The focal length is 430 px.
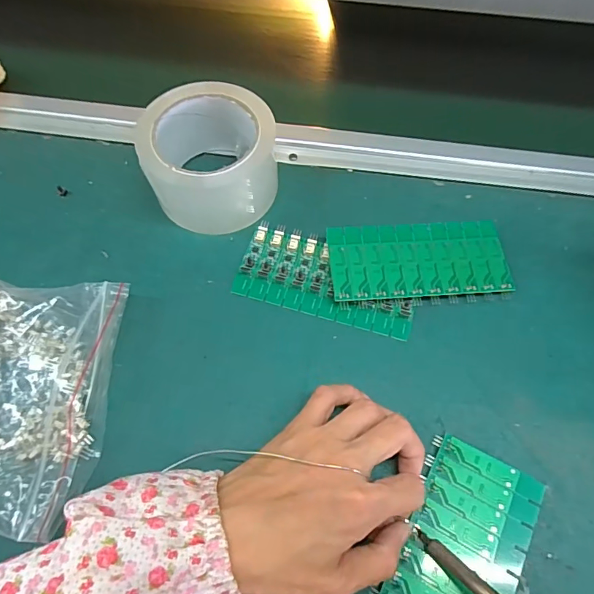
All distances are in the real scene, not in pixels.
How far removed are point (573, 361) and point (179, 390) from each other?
0.284m

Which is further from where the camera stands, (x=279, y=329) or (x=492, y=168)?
(x=492, y=168)

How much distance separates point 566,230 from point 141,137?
353 mm

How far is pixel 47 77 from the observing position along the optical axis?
45.6cm

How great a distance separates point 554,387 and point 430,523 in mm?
133

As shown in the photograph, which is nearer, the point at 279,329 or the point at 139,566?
the point at 139,566

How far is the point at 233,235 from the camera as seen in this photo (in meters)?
0.356

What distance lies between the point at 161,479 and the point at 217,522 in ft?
0.128

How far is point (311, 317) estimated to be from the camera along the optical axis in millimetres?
325

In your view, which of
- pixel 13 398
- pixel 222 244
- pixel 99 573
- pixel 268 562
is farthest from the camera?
pixel 222 244

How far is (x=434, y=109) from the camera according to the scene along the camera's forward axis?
1.726 feet

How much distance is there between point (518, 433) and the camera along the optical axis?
0.289m

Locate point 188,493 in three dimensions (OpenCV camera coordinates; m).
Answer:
(-0.056, 0.102, 0.222)

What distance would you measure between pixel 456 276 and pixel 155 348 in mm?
230

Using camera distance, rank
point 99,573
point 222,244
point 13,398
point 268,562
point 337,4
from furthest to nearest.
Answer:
point 337,4, point 222,244, point 13,398, point 268,562, point 99,573

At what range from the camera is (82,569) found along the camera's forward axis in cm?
18.1

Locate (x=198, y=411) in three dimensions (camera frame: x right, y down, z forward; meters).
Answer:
(-0.068, 0.079, 0.296)

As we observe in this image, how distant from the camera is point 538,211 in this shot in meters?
0.372

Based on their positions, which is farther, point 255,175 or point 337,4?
point 337,4

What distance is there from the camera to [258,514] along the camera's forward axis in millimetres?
215

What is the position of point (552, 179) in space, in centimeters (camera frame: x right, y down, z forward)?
(22.9, -10.5, 38.4)

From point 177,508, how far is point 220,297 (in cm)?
15.6

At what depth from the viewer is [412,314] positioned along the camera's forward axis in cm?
32.2
